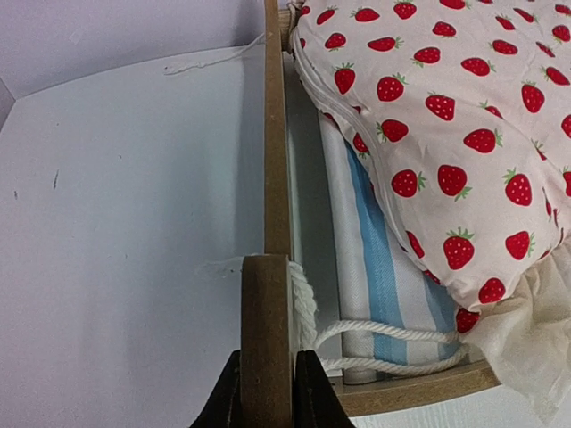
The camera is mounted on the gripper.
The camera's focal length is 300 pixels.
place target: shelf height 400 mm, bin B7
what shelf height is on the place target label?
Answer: 400 mm
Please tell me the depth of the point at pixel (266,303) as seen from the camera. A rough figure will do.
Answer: 8 cm
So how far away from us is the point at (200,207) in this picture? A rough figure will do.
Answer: 26 cm
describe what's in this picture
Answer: A dark gripper is at a brown wooden frame with white rope, next to a strawberry-print cushion over blue and white striped fabric, with a plain pale surface on the left.
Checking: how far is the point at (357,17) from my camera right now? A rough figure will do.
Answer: 18 cm
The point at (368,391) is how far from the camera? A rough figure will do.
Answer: 13 cm
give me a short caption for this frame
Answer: Gripper at a wooden frame beside a cushion
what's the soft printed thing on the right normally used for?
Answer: Resting or cushioning, like a pillow
